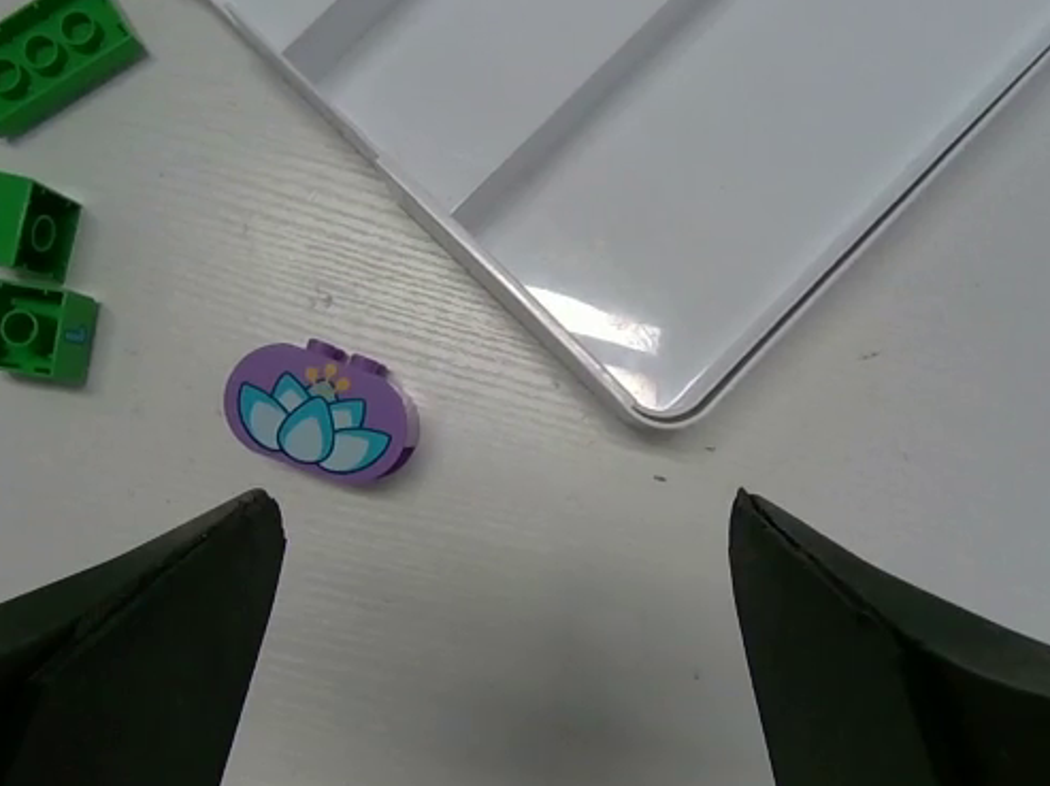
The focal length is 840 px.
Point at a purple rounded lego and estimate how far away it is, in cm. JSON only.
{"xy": [314, 407], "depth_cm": 28.3}
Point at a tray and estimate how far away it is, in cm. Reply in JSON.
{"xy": [650, 107], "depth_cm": 31.2}
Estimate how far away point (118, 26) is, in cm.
30.6
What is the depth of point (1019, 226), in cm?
31.6
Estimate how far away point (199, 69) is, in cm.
31.4
